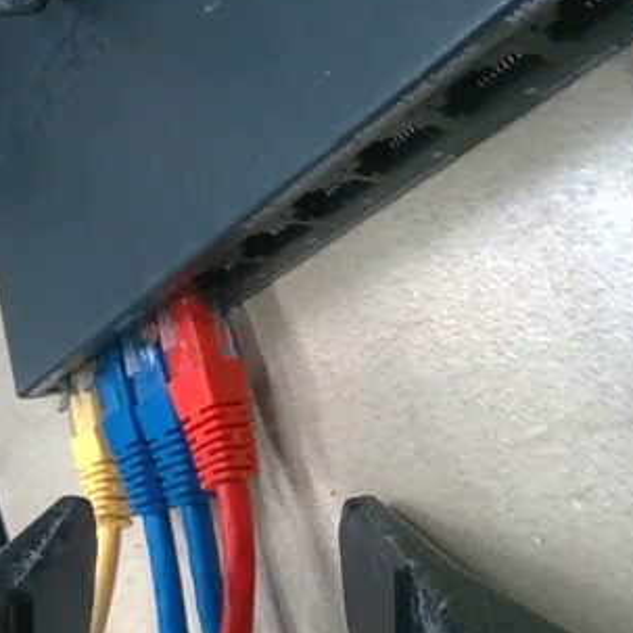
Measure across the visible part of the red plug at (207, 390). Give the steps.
Physical size ≈ 1.4 cm
Edge pixels: (172, 403), (245, 378)
Apparent size = √((245 - 172)² + (403 - 378)²) = 77 px
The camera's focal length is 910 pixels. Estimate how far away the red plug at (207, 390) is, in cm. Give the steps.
Distance = focal length × physical size / apparent size = 910 × 1.4 / 77 = 16.5 cm
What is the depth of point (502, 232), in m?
0.12
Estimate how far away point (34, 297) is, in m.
0.19
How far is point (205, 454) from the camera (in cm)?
16.2
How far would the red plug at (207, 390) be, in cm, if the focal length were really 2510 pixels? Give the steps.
Distance = focal length × physical size / apparent size = 2510 × 1.4 / 77 = 45.6 cm
